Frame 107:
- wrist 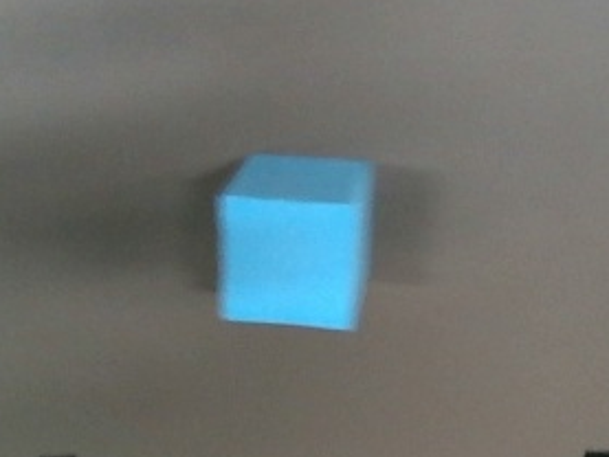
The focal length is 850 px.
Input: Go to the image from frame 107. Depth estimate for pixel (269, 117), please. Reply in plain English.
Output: 415 mm from the camera.
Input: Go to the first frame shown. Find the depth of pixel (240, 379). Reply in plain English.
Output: It's 478 mm away.
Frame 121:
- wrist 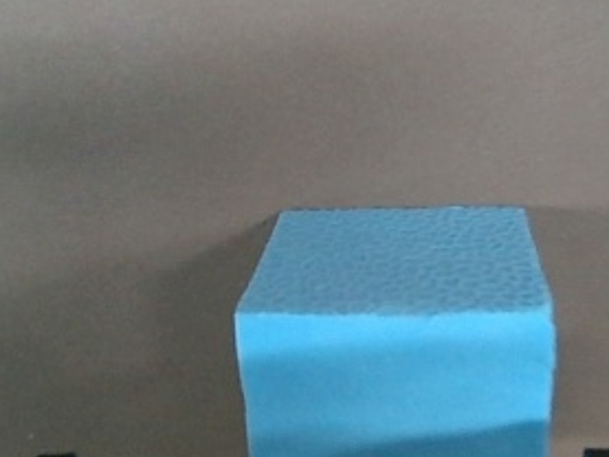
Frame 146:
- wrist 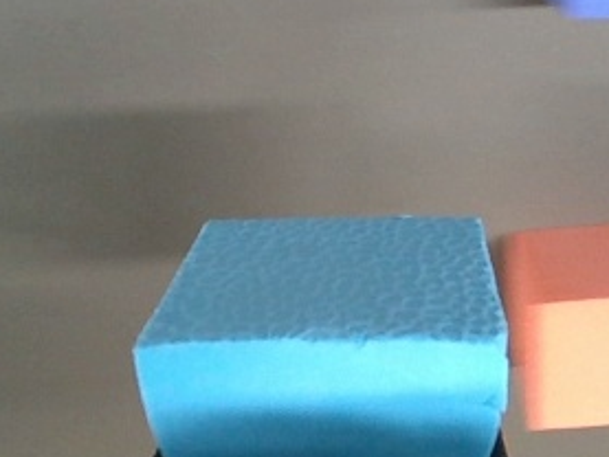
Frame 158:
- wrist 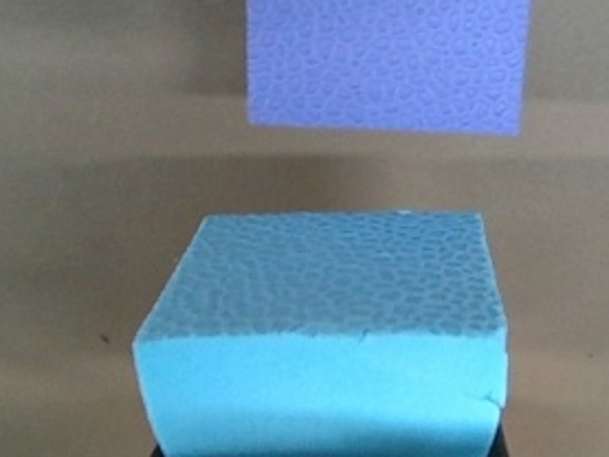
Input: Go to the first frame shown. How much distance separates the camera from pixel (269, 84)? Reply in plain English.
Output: 408 mm from the camera.
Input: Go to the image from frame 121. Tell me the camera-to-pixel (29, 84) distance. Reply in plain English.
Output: That's 211 mm.
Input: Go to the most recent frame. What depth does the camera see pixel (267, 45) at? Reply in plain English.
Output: I'd estimate 182 mm.
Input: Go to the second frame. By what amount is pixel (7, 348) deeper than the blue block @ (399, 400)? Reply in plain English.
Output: Something like 86 mm.
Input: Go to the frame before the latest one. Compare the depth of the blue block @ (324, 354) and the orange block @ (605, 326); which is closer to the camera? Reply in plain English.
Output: Should be the blue block.
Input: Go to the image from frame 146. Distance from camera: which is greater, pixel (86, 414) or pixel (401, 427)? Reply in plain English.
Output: Pixel (86, 414), by depth.
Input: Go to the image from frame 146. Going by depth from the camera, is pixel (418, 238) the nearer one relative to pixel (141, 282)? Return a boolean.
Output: True
